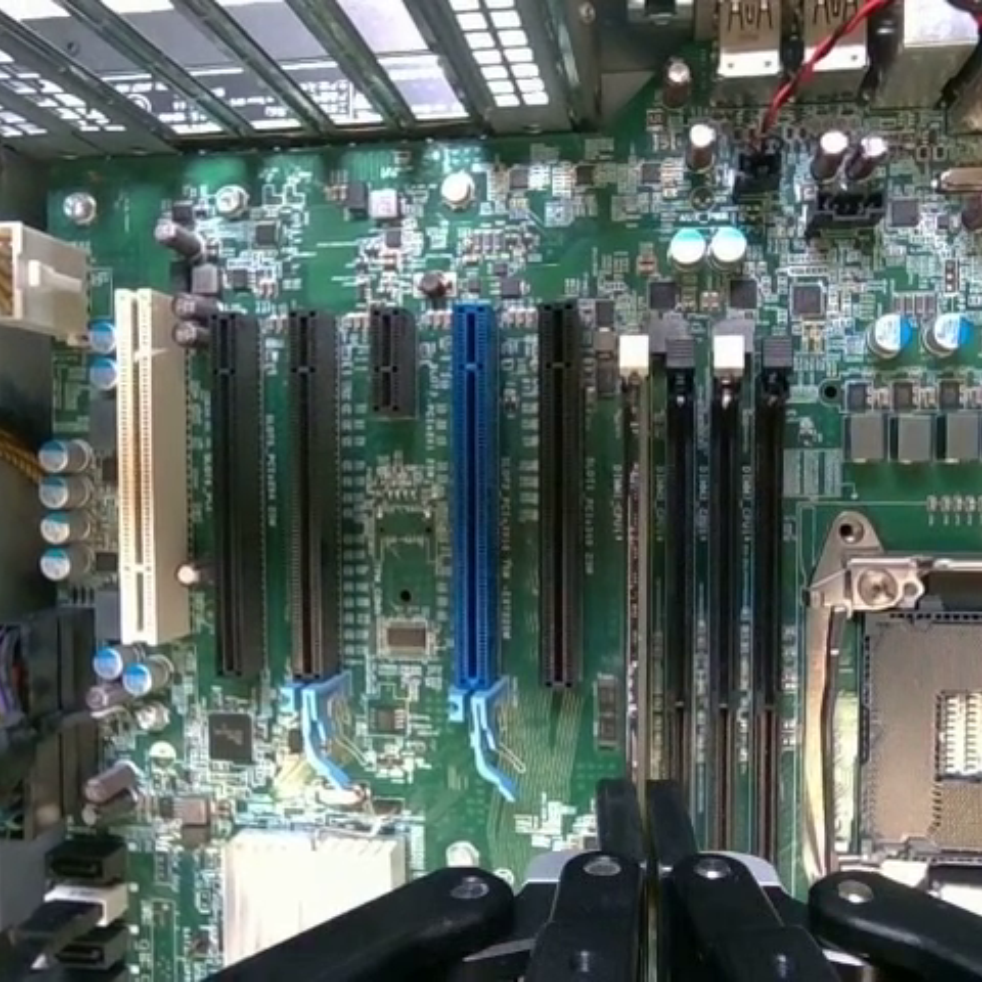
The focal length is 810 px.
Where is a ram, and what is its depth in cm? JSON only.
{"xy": [637, 575], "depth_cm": 19.0}
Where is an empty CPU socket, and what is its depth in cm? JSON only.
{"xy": [976, 725], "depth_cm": 18.5}
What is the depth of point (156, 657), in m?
0.208
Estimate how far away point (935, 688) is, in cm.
18.6
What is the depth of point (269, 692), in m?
0.207
